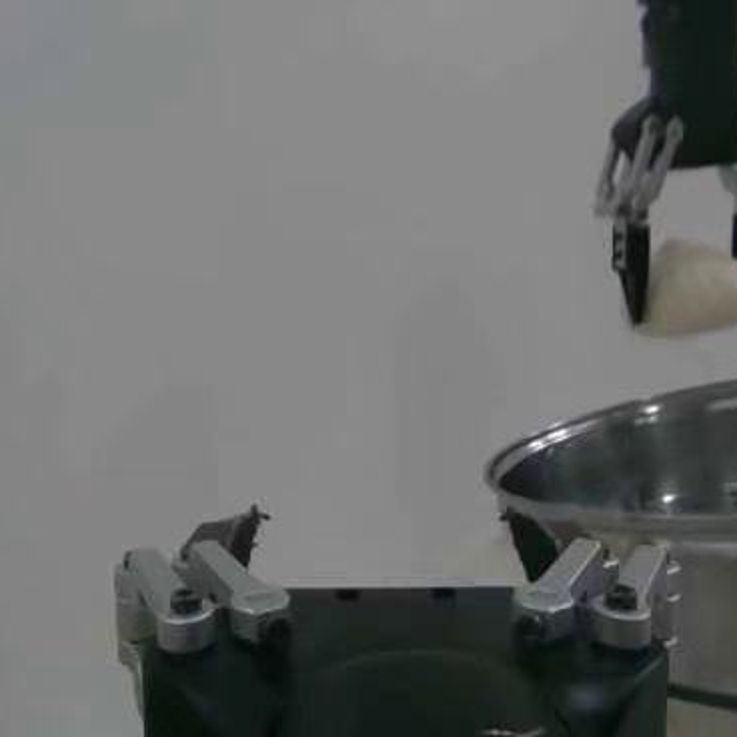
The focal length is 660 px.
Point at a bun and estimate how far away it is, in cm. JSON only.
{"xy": [697, 287], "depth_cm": 38.1}
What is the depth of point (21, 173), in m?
0.583
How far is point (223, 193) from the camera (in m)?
0.613
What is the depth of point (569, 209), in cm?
67.7
